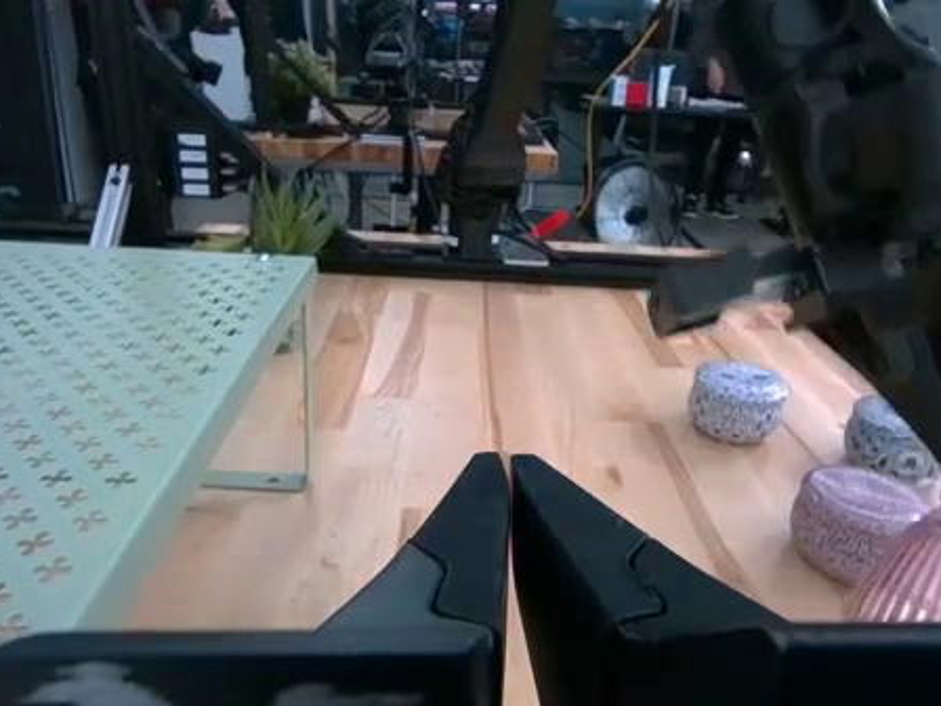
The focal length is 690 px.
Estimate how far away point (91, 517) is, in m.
0.155
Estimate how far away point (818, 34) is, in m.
0.253
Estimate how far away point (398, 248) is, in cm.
80.1
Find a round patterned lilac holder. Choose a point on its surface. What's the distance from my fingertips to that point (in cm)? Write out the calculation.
Where the fingertips would meet: at (520, 489), depth: about 10.9 cm
Round patterned lilac holder: at (858, 507), depth: about 33.6 cm
Ahead = object depth - fingertip depth = 33.6 - 10.9 = 22.7 cm
Right of the fingertips: about 18.9 cm
Down from the fingertips: about 4.8 cm
Distance = sqrt(ahead^2 + right^2 + down^2) = sqrt(22.7^2 + 18.9^2 + 4.8^2) = 29.9 cm
